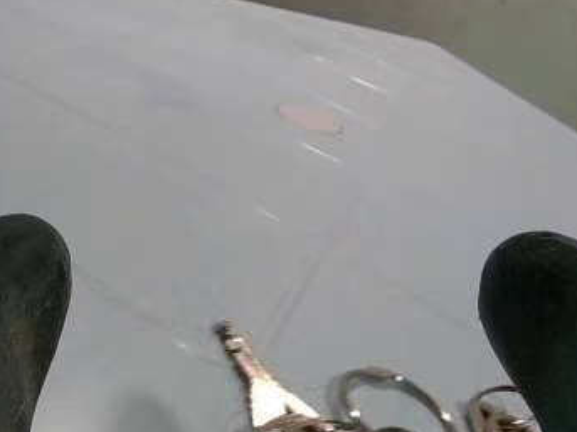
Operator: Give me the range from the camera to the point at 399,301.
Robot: 29.4 centimeters
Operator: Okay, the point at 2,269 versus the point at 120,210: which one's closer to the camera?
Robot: The point at 2,269
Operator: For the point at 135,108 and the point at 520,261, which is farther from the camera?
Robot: The point at 135,108
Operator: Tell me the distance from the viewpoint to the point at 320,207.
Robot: 35.6 centimeters
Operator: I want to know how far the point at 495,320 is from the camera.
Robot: 10.4 centimeters
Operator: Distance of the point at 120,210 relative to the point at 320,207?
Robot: 11.2 centimeters
